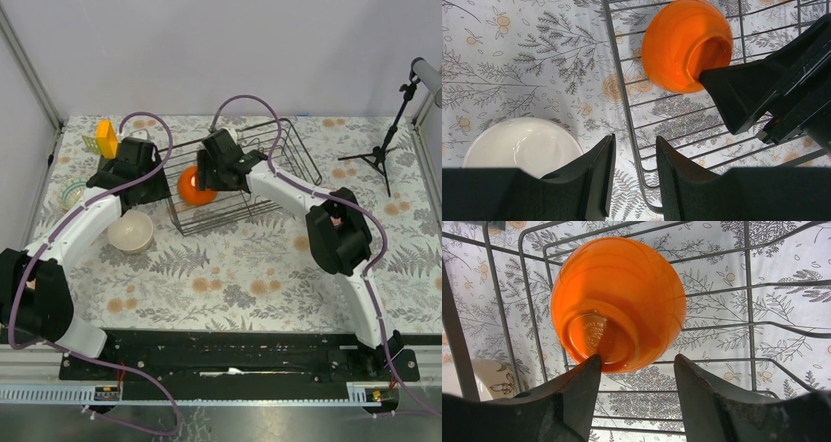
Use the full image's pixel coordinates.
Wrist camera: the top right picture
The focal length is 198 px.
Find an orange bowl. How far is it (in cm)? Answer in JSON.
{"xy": [681, 46], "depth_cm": 20.3}
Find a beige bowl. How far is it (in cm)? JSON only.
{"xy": [522, 145], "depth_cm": 25.6}
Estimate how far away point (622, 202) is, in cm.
30.3
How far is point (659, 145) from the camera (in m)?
0.121
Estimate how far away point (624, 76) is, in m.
0.278
